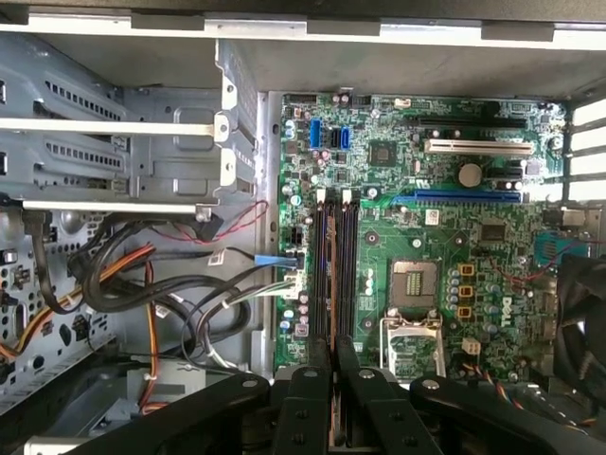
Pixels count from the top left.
Question: what is distance of point (43, 147) to the camera
Answer: The camera is 0.217 m from point (43, 147).

Question: Figure out whether point (351, 315) or point (146, 376) is nearer the camera.
Answer: Pretty sure it's point (146, 376).

Question: Measure the straight-line distance from point (479, 188) to point (472, 298).
Answer: Approximately 0.096 m.

Question: Quick one: depth of point (472, 298)?
Answer: Looks like 0.326 m.

Question: From where this photo was taken, how far away is point (449, 115)?
Answer: Looks like 0.311 m.

